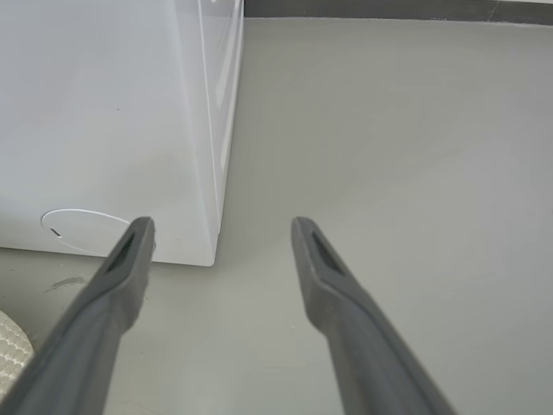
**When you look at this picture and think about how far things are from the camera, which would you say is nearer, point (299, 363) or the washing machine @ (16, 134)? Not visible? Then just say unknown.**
The washing machine @ (16, 134).

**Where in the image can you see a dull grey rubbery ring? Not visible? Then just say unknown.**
unknown

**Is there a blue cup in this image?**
No.

